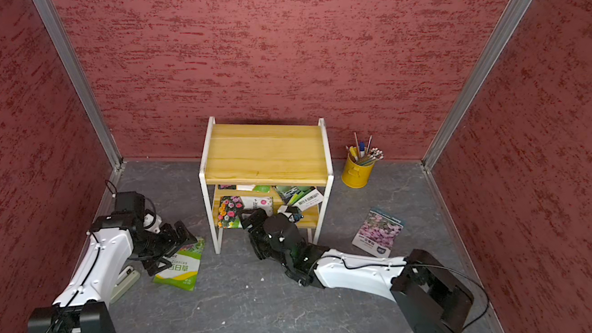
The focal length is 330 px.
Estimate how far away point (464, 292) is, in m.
0.504
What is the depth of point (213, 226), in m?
0.864
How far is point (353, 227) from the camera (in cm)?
105.6
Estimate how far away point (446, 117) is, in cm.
111.0
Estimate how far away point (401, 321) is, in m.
0.661
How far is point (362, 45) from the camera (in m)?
0.922
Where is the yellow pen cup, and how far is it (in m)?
(358, 171), 1.088 m
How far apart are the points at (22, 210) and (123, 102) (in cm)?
46.7
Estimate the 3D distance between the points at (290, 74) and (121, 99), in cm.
55.5
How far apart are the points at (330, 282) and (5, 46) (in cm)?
86.1
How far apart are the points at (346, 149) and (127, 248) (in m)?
0.769
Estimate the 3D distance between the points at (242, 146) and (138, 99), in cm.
48.3
